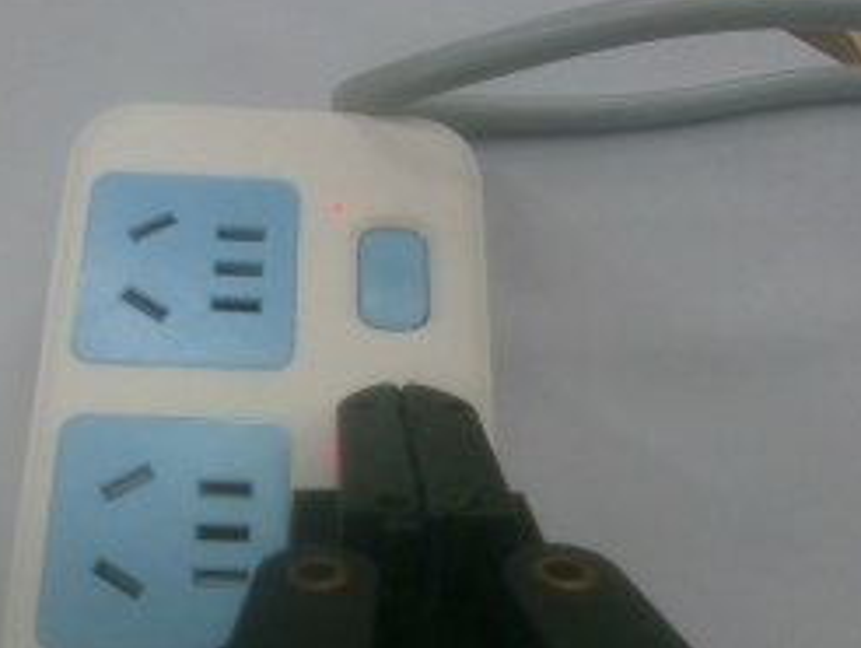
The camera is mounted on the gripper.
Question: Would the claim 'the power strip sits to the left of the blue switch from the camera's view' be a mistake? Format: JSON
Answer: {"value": "no"}

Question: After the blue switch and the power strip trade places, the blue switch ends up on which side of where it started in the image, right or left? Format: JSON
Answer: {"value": "left"}

